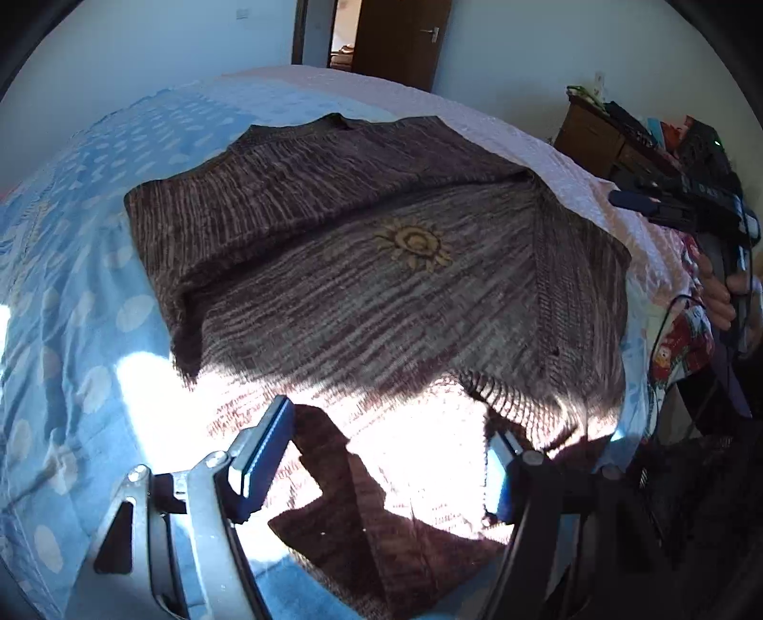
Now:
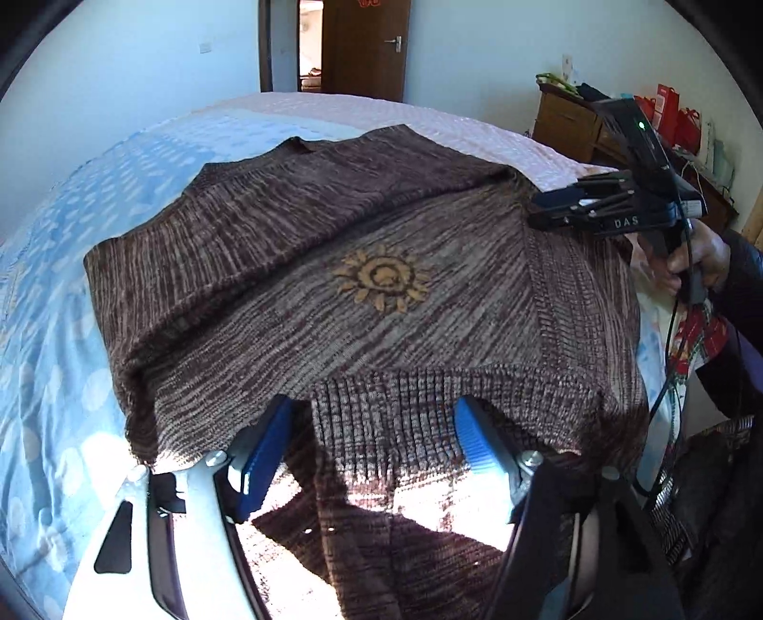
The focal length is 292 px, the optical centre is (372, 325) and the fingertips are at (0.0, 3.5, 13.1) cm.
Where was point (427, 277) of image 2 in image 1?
[450, 249]
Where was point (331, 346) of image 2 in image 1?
[371, 288]
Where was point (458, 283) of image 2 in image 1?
[475, 257]
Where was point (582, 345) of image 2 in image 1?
[573, 325]
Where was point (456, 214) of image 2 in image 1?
[477, 203]
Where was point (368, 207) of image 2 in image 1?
[404, 184]
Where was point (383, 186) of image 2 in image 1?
[418, 168]
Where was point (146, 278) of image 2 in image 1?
[195, 217]
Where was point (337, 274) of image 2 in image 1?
[377, 234]
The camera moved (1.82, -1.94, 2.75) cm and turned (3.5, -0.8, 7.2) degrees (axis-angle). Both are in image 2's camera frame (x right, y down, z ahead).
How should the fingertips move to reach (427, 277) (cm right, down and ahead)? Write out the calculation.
Same point in image 1: (450, 249)
Lens distortion: too large to triangulate
Estimated depth: about 16.5 cm
Right of the camera = (x - centre x) * depth / focal length = (427 - 372) * 16.5 / 292 = 3.1 cm
Down from the camera = (y - centre y) * depth / focal length = (277 - 325) * 16.5 / 292 = -2.7 cm
From the fingertips = (right, down, depth) - fingertips = (3.1, -2.7, 16.5) - (0.0, 3.5, 13.1) = (3.1, -6.2, 3.4) cm
Between the fingers? no
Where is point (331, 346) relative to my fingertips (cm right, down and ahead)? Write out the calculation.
Same point in image 1: (371, 288)
Lens distortion: small
Without the rotation = (371, 288) rotated by (-3.5, 0.8, -7.2) degrees = (372, 306)
Shift in x = 372 - 331 = 41 px
Pixels from centre = 372 - 372 = 0 px
Depth = (focal length * move right - pixels from centre * move ahead) / shift = (292 * 1.82 - 0 * 2.75) / 41 = (531.44 - 0) / 41 = 531.44 / 41 = 13.0 cm
Right of the camera = (x - centre x) * depth / focal length = (331 - 372) * 13.0 / 292 = -1.8 cm
Down from the camera = (y - centre y) * depth / focal length = (346 - 325) * 13.0 / 292 = 0.9 cm
From the fingertips = (right, down, depth) - fingertips = (-1.8, 0.9, 13.0) - (0.0, 3.5, 13.1) = (-1.8, -2.6, -0.1) cm
Between the fingers? no
